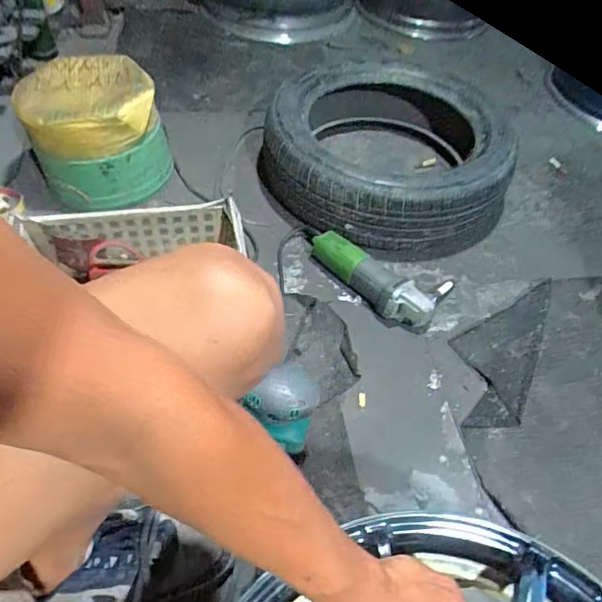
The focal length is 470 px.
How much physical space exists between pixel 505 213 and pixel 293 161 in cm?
47.6

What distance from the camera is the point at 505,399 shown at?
0.721 metres

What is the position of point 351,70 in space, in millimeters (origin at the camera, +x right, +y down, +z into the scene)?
(112, -509, 1031)

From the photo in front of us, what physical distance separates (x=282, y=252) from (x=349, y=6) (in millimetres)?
1110

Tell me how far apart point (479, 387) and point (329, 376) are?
0.238m

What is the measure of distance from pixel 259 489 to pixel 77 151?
0.795m

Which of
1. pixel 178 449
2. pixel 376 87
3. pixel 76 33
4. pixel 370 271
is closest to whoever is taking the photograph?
pixel 178 449

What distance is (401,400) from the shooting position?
28.05 inches

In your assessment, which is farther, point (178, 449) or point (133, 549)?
point (133, 549)

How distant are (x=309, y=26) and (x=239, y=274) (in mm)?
1564

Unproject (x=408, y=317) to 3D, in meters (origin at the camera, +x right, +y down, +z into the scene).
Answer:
(0.179, 0.028, 0.783)

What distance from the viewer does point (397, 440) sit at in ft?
2.215

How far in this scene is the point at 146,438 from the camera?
20.7 centimetres

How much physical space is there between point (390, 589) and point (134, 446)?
0.239 m

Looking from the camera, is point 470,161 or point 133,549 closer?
point 133,549

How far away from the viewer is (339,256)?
33.11 inches

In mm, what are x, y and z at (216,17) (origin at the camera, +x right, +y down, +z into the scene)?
(-252, -848, 1400)

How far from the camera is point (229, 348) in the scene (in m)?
0.285

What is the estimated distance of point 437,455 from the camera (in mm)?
665

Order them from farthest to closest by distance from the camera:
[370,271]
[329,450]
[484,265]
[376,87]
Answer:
1. [376,87]
2. [484,265]
3. [370,271]
4. [329,450]

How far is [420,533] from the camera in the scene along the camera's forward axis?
1.388 feet

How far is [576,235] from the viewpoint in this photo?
0.986 metres

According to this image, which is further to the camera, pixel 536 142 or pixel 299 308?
pixel 536 142
